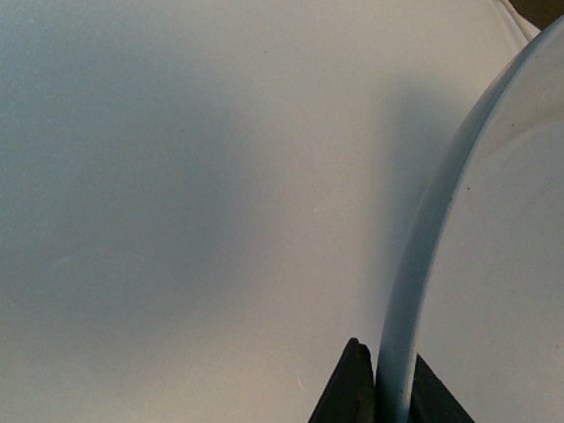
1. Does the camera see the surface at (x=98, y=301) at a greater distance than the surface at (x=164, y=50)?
No
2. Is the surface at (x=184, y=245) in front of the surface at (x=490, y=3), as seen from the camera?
Yes
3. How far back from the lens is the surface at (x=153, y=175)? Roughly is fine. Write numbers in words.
Thirty-six centimetres
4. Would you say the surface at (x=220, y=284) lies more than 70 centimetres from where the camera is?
No
